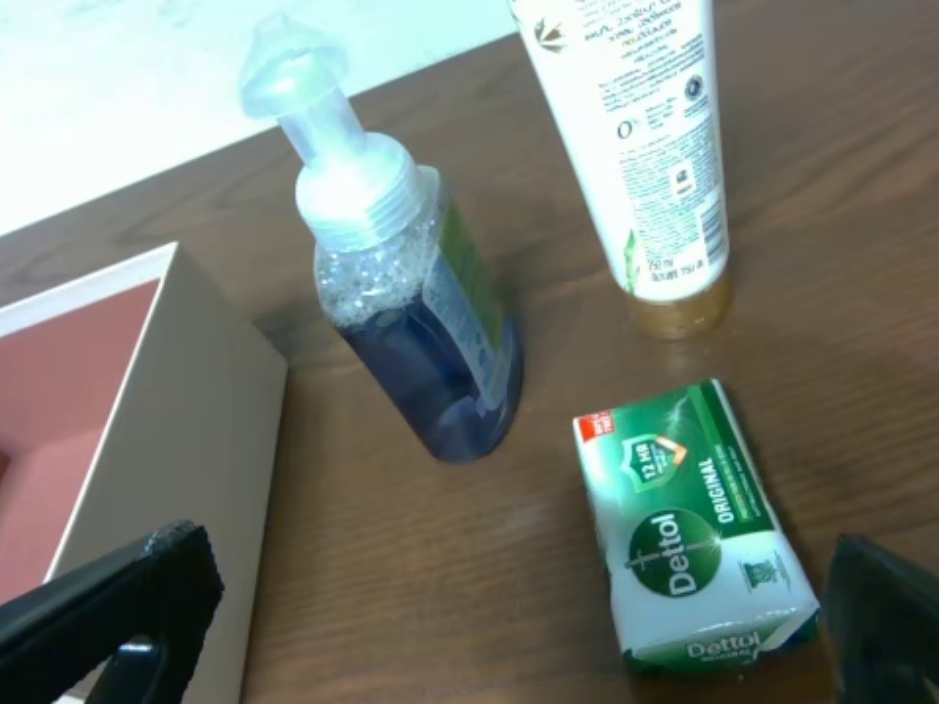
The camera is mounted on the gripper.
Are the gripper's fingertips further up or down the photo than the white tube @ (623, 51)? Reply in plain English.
The gripper's fingertips are further down in the photo.
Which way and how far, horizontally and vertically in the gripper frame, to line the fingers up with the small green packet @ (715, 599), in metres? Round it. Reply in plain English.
To center the small green packet @ (715, 599) on the tool axis, the gripper moves 0.06 m right and 0.07 m down.
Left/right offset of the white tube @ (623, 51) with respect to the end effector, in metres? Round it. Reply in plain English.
The left/right displacement of the white tube @ (623, 51) relative to the tool tip is 0.03 m right.
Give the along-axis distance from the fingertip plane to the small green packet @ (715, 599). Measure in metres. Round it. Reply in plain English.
To be level with the small green packet @ (715, 599), the gripper must still advance 0.06 m.
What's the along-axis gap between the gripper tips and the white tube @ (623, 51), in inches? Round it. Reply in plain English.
Looking down the gripper's axis, the fingertips are behind the white tube @ (623, 51) by 5 in.
